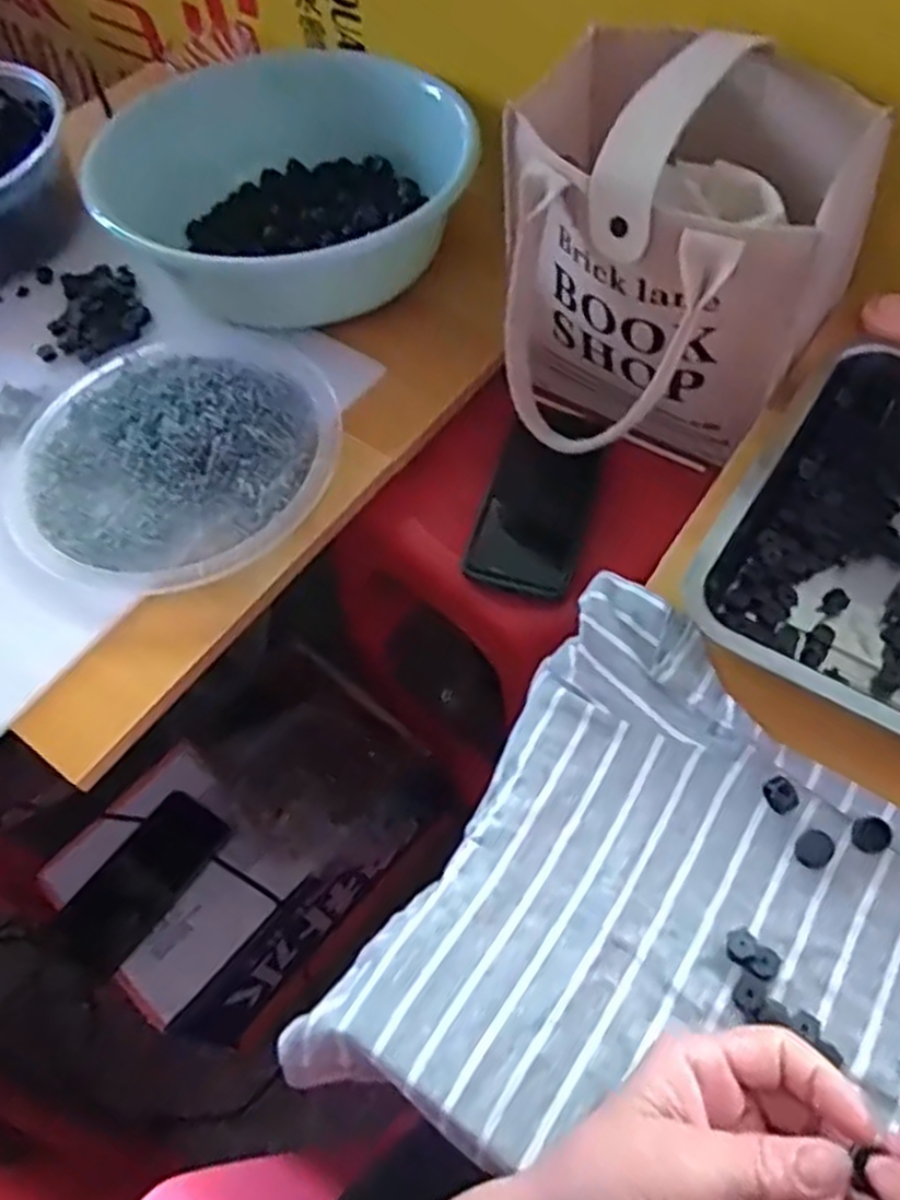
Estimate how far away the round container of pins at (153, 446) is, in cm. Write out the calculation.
Endpoints: (14, 461), (335, 461)
Physical size: about 23.1 cm
Apparent size = 335 - 14 = 321 px
Focal length: about 840 px
Distance from the camera = focal length * physical size / apparent size = 840 * 23.1 / 321 = 60.4 cm
